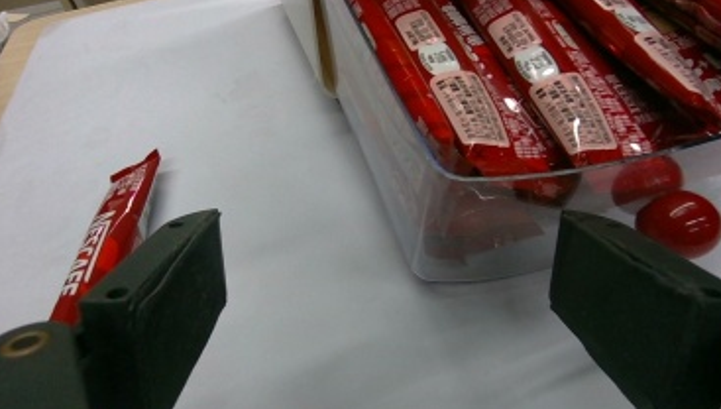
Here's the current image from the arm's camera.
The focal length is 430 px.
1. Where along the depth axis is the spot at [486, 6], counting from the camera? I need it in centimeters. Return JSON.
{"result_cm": 13.6}
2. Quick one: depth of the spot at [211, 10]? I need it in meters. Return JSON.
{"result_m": 0.301}
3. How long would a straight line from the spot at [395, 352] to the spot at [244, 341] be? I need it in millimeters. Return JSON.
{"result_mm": 47}
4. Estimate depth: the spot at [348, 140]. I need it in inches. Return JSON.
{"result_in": 7.6}
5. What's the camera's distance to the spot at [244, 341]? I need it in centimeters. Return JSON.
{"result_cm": 13.2}
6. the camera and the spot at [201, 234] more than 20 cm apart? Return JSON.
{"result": false}
